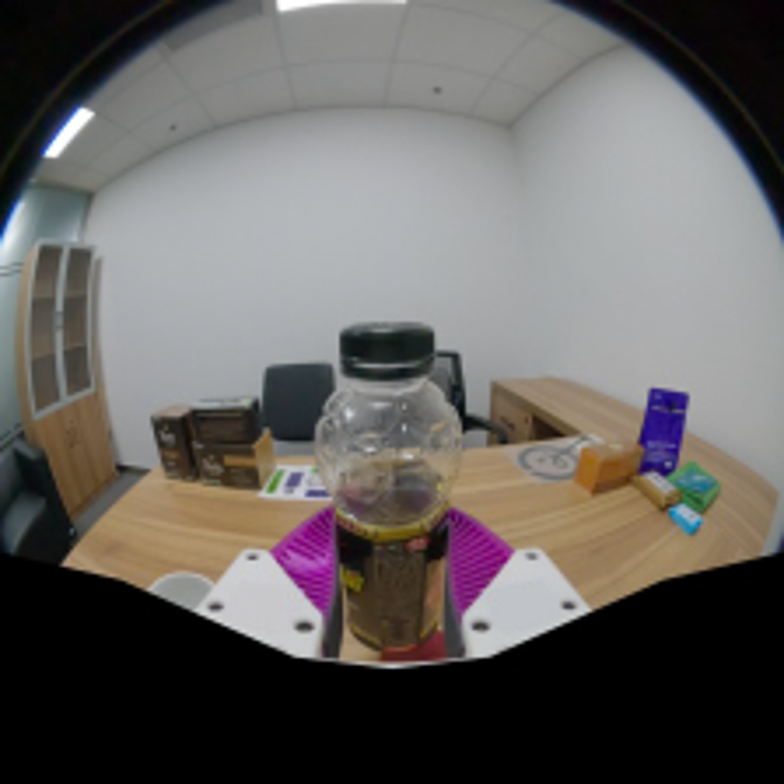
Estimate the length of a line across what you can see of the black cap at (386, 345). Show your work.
Physical size ≈ 1.7 cm
Edges: (386, 323), (386, 379)
Size in the image = 379 − 323 = 56 px
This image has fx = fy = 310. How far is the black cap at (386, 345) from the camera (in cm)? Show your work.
Depth = focal length × physical size ÷ size in the image = 310 × 1.7 ÷ 56 = 9.4 cm
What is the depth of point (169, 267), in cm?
142.9
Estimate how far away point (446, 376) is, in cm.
140.3
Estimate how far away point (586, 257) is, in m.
1.175
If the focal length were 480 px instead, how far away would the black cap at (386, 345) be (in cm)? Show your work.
Depth = focal length × physical size ÷ size in the image = 480 × 1.7 ÷ 56 = 14.6 cm
